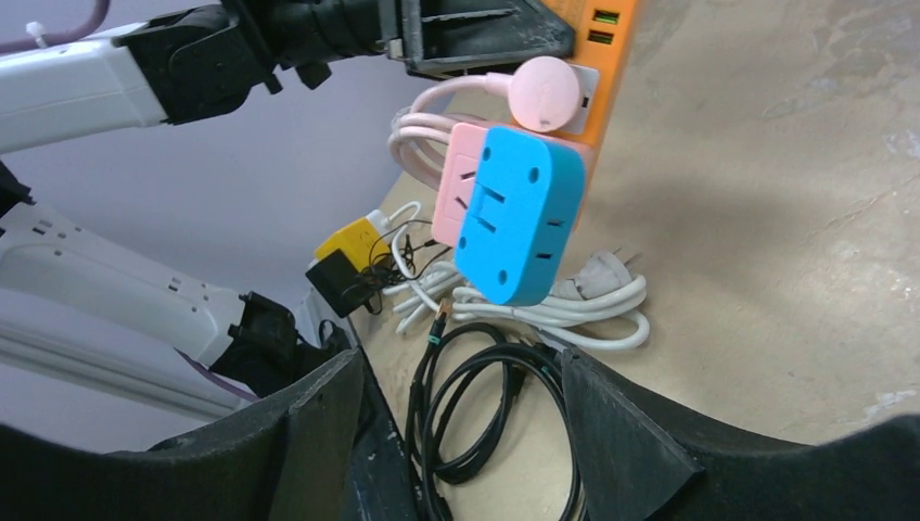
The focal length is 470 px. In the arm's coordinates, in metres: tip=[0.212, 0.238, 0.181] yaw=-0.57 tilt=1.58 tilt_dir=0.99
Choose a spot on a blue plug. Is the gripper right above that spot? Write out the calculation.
Blue plug: at (528, 190)
Going straight down, the gripper lands at: (708, 483)
Gap right in the picture ≈ 0.034 m (measured parallel to the ground, though from here the point appears left of the landing spot)
Gap up in the picture ≈ 0.051 m
Picture right, in the arm's axes = (cos(yaw), sin(yaw)) = (cos(-0.57), sin(-0.57)) = (0.842, -0.540)
Picture up, in the arm's axes = (-sin(yaw), cos(yaw)) = (0.540, 0.842)
Move = gap right × picture right + gap up × picture up = 0.034 × (0.842, -0.540) + 0.051 × (0.540, 0.842) = (0.056, 0.025) m
Target = tip + move = (0.212, 0.238) + (0.056, 0.025) = (0.268, 0.263) m
Distance to move = √(0.056² + 0.025²) = 0.061 m
Lined up (within 0.02 m)? 0.061 ≥ 0.02, so no
